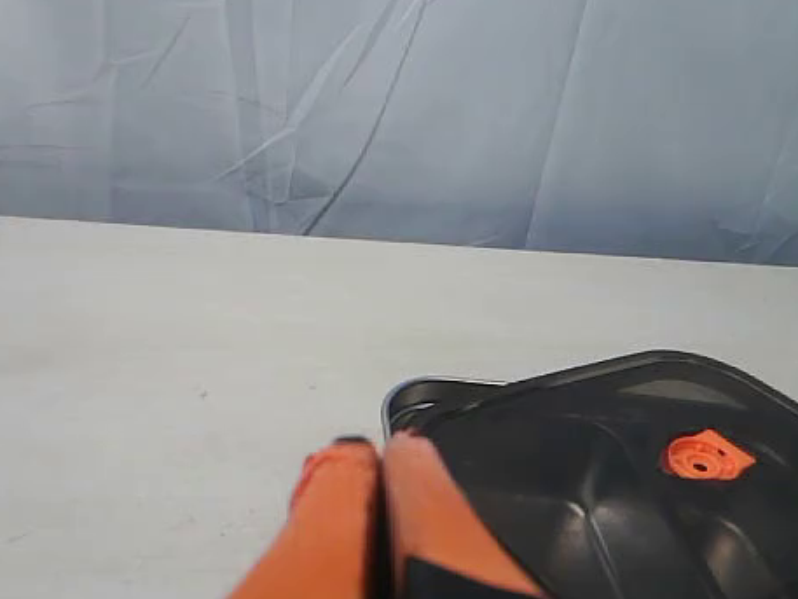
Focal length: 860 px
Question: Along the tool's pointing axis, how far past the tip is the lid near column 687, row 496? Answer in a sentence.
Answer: Ignoring sideways offset, the lid near column 687, row 496 is ahead of the fingertips along the approach axis by 24.4 centimeters.

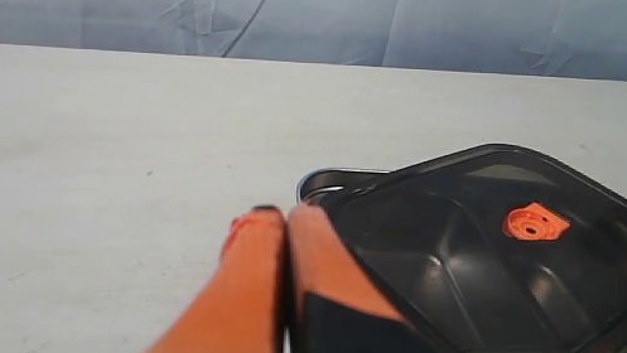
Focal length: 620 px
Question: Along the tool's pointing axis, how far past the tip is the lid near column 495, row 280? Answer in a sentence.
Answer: Ignoring sideways offset, the lid near column 495, row 280 is ahead of the fingertips along the approach axis by 22.8 centimeters.

